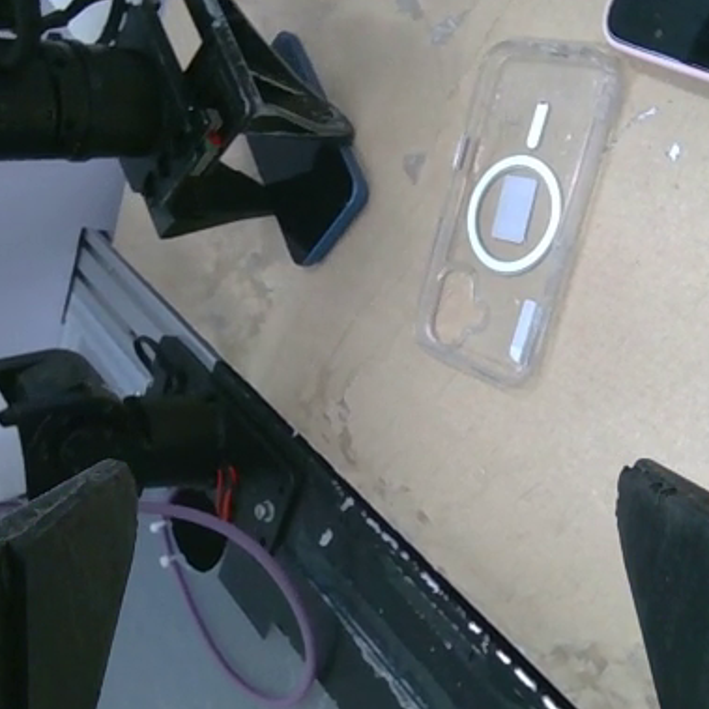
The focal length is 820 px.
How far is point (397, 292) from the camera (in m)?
0.45
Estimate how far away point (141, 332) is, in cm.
66.6
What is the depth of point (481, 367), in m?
0.40
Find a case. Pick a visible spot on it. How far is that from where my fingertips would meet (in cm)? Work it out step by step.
Where the fingertips would meet: at (376, 476), depth ≈ 15.0 cm
Case: at (543, 107), depth ≈ 37.0 cm
Ahead = object depth - fingertip depth = 37.0 - 15.0 = 22.0 cm
Right of the fingertips ≈ 7.4 cm
Down from the fingertips ≈ -14.6 cm
Total distance = √(ahead² + right² + down²) = √(22.0² + 7.4² + (-14.6)²) = 27.4 cm
